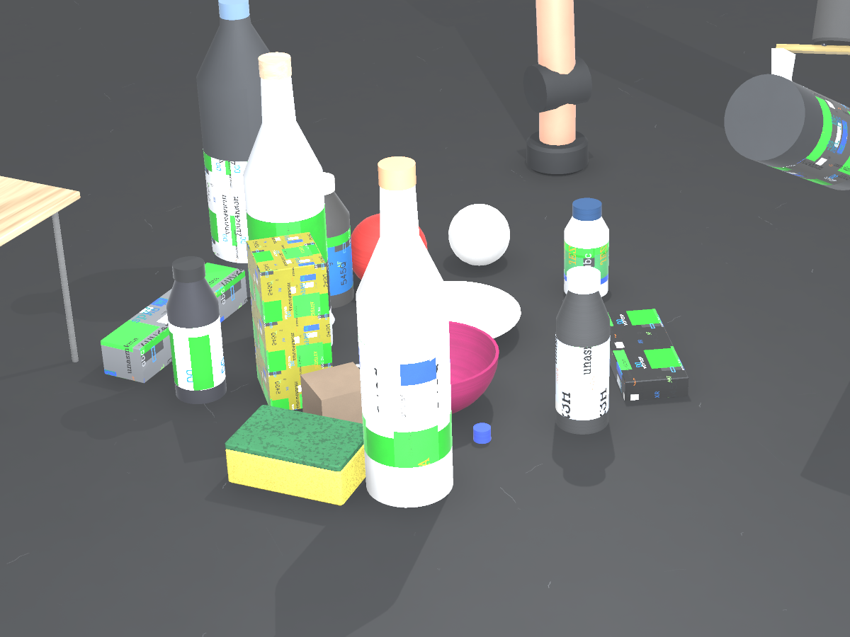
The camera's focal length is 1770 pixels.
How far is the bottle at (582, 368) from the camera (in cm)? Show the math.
Actual size ≈ 15.7 cm
Edge pixels: (581, 434), (584, 266)
Size in pixels = √((584 - 581)² + (434 - 266)²) = 168 px
Depth = focal length × actual size / size in pixels = 1770 × 15.7 / 168 = 165.4 cm
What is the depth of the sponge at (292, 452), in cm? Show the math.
Actual size ≈ 12.2 cm
Edge pixels: (227, 440), (365, 467)
Size in pixels = √((365 - 227)² + (467 - 440)²) = 141 px
Depth = focal length × actual size / size in pixels = 1770 × 12.2 / 141 = 153.1 cm
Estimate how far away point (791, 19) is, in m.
2.639
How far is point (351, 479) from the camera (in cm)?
152.2
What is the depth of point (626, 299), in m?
1.844
